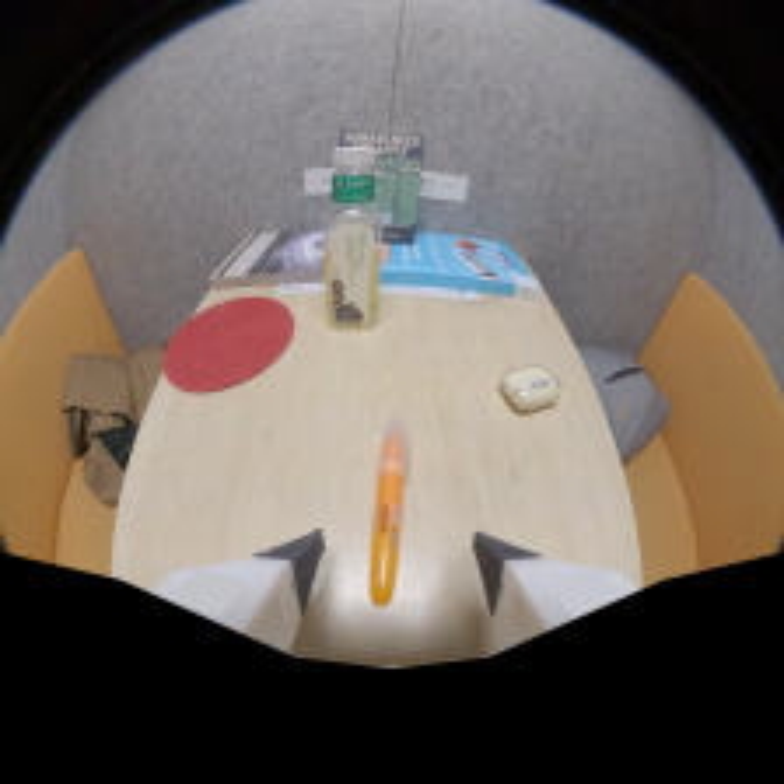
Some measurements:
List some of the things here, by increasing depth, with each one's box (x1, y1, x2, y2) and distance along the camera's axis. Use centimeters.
1. orange highlighter pen: [371, 420, 410, 606], 20.4 cm
2. clear plastic bottle: [326, 147, 385, 329], 24.6 cm
3. white earbud case: [500, 368, 560, 413], 26.4 cm
4. red round coaster: [164, 298, 294, 392], 31.3 cm
5. blue book: [382, 231, 539, 298], 43.0 cm
6. grey bag: [578, 346, 672, 462], 46.0 cm

